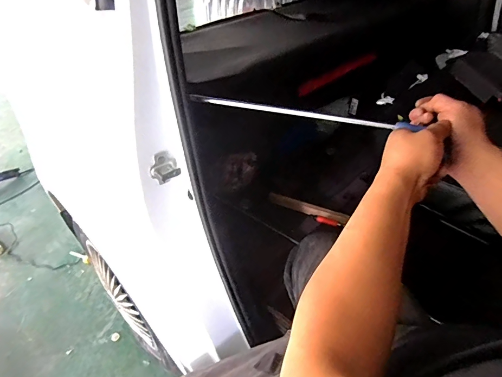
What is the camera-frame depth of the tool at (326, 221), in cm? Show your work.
Edge pixels: (314, 218), (341, 224)
Actual size across the line of sight ≈ 8.1 cm
Size in pixels = √((341 - 314)² + (224 - 218)²) = 28 px
Focal length ≈ 340 px
Distance = focal length · actual size / size in pixels = 340 · 8.1 / 28 = 98.4 cm
